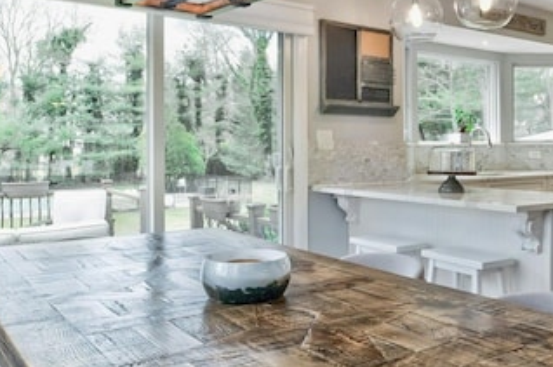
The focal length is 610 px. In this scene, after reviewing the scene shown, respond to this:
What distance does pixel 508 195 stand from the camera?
313 cm

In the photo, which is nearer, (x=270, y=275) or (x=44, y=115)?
(x=270, y=275)

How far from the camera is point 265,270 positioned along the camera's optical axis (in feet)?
4.89

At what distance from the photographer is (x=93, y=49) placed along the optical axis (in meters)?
3.30

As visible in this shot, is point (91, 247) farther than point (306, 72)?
No

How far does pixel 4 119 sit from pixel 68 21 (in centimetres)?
58

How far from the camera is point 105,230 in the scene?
3.38 metres

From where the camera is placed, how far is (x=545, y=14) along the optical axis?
5.17 m

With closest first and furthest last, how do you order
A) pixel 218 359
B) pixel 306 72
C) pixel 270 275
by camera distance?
pixel 218 359
pixel 270 275
pixel 306 72

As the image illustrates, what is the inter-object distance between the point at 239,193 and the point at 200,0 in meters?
1.41

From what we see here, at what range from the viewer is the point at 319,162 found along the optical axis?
13.0ft

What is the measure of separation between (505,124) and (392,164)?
209cm

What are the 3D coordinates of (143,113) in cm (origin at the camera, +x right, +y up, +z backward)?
(-70, 38, -343)

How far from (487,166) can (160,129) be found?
3.40 metres

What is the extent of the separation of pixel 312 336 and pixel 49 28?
8.30ft

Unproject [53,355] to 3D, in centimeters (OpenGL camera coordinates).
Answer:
(-40, -31, -120)

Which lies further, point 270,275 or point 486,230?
point 486,230

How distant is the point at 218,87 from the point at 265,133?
414 mm

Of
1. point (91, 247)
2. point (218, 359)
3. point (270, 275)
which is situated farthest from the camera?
point (91, 247)

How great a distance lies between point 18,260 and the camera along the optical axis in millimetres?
2152

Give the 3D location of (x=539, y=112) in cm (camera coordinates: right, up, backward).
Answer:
(268, 72, -587)

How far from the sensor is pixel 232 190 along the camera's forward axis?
3.75 metres

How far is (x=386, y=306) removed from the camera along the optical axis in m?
1.42
